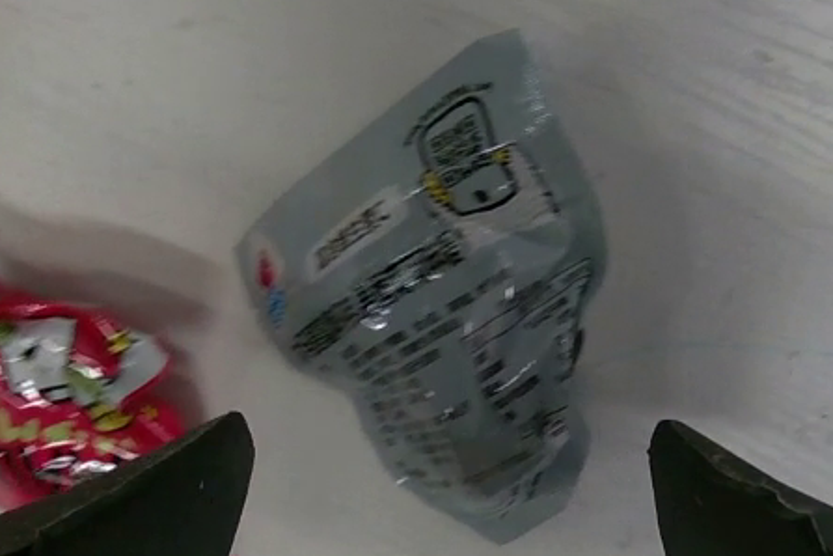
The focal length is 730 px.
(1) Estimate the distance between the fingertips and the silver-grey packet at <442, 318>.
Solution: 25 mm.
